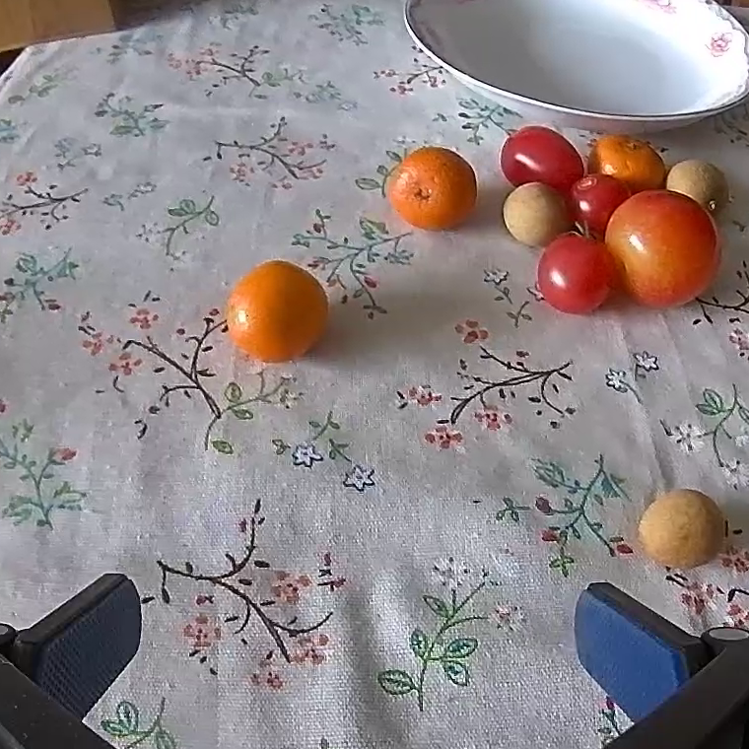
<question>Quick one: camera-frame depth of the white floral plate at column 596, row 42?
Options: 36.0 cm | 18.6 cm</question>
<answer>36.0 cm</answer>
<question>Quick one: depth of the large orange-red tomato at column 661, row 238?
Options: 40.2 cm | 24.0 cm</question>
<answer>24.0 cm</answer>
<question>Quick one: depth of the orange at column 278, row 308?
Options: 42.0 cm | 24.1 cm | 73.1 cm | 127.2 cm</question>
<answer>24.1 cm</answer>
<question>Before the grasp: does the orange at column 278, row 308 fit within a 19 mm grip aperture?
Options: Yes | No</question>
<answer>No</answer>
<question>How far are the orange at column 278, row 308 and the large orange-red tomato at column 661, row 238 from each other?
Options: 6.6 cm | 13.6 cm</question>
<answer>13.6 cm</answer>
